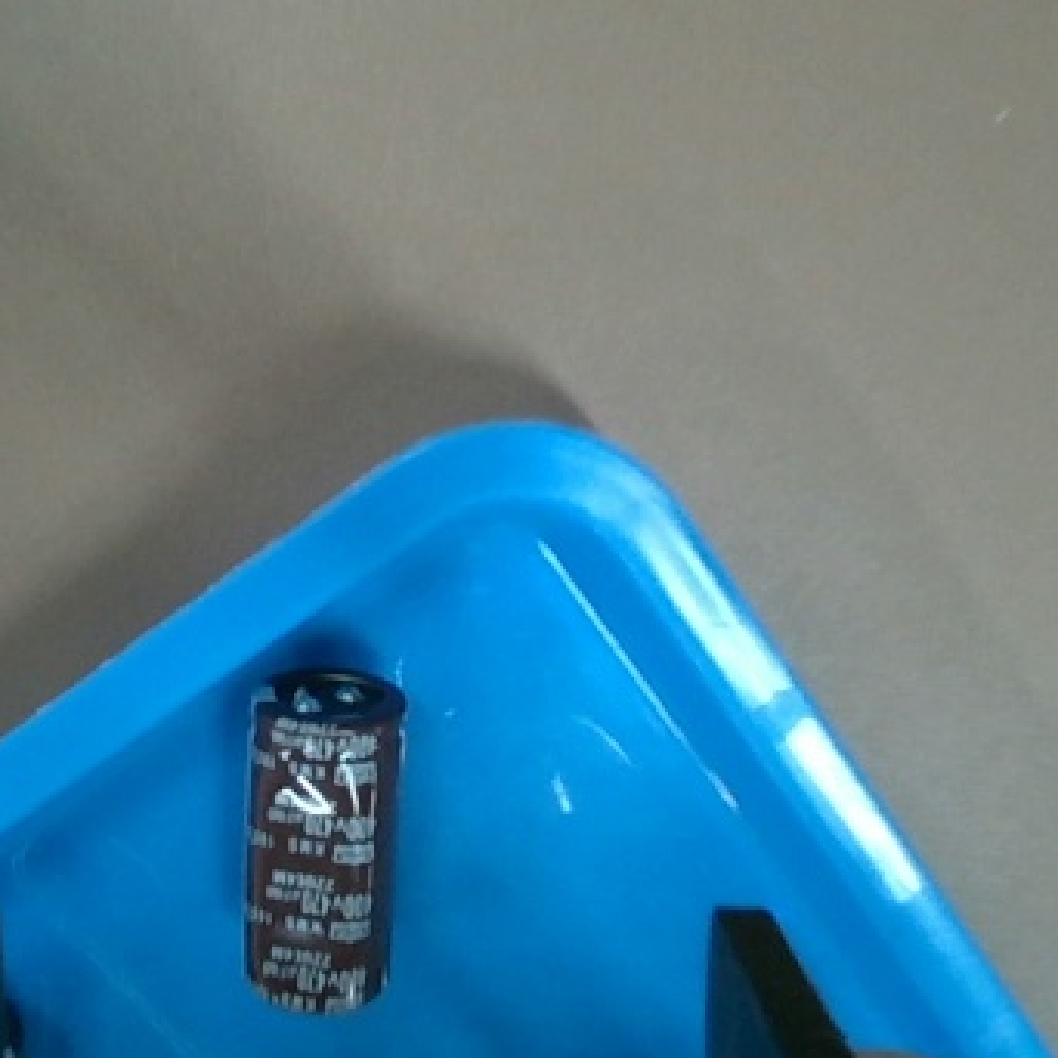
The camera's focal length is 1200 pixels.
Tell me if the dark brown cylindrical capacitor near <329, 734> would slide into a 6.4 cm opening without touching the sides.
Yes.

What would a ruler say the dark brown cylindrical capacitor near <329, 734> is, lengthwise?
Somewhere around 6.5 cm.

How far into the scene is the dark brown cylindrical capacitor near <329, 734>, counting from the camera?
Approximately 21.7 cm.

